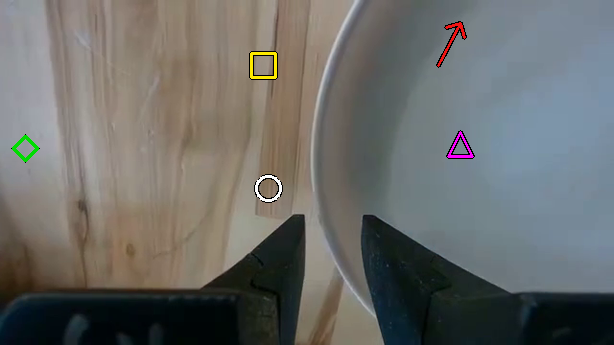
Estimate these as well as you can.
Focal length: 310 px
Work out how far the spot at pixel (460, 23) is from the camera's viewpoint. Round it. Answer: about 11 cm
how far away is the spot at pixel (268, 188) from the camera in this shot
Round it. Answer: about 13 cm
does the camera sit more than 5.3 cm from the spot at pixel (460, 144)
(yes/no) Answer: yes
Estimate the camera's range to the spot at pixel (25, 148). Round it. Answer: about 14 cm
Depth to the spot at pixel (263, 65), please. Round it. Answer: about 12 cm
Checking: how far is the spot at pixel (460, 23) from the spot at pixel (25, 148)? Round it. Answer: about 19 cm
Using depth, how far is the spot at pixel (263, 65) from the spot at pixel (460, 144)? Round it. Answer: about 8 cm
